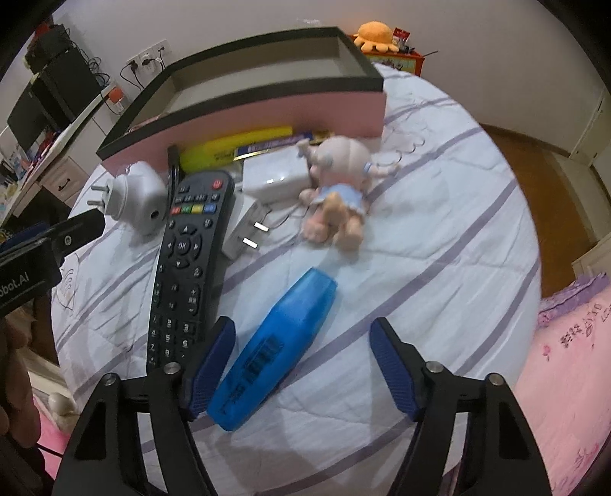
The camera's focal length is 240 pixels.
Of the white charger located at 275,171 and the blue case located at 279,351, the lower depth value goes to the blue case.
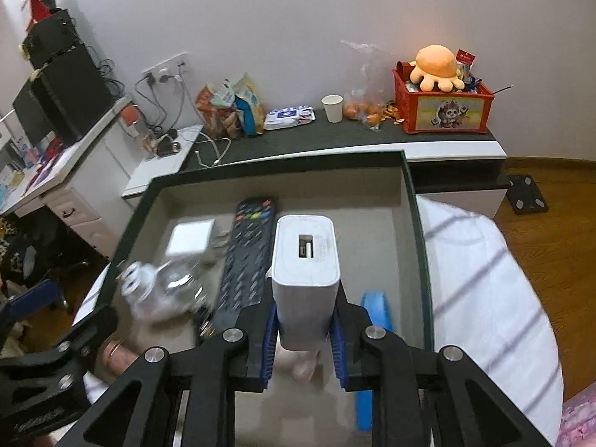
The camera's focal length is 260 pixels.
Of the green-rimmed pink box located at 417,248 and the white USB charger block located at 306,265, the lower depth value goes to the white USB charger block.
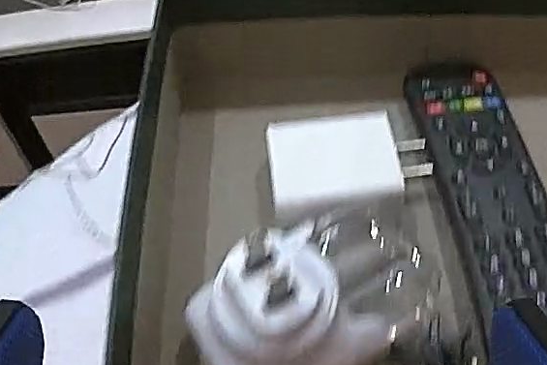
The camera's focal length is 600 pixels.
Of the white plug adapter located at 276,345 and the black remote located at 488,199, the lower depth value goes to the white plug adapter.
